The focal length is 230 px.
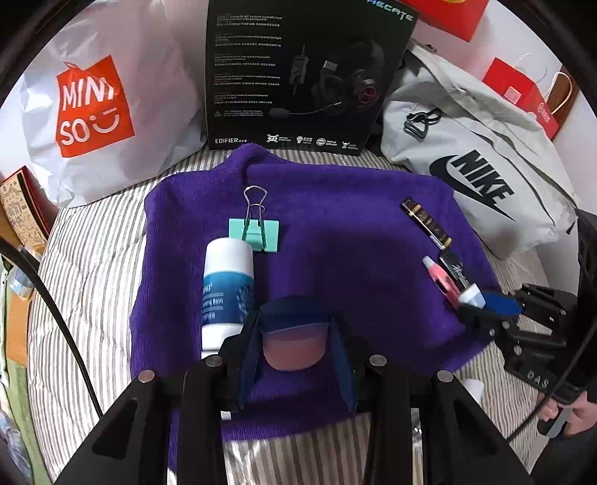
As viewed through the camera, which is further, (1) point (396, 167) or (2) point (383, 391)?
(1) point (396, 167)

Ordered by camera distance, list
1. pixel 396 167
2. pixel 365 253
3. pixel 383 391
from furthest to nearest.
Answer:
pixel 396 167 > pixel 365 253 > pixel 383 391

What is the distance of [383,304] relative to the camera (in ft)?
0.619

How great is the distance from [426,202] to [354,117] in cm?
14.0

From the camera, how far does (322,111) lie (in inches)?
9.08

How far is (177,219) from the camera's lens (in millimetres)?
177

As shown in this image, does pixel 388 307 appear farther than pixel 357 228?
No

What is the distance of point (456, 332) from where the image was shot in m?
0.183

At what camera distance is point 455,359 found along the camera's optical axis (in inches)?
6.57

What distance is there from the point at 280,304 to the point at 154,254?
0.352 ft

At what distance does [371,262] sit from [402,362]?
0.096 meters

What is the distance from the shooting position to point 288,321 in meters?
0.102

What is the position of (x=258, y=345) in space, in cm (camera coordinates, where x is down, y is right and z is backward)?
(4.0, -1.7, -10.0)

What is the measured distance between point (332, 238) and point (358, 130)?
16.4cm

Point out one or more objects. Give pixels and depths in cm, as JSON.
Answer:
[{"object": "pink jar", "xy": [295, 347], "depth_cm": 10.0}, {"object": "purple towel", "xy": [336, 239], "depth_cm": 21.3}]

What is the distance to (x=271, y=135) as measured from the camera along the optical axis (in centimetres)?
25.5

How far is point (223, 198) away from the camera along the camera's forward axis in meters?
0.195

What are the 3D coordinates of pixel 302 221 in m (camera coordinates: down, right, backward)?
(-0.036, 0.007, -0.217)
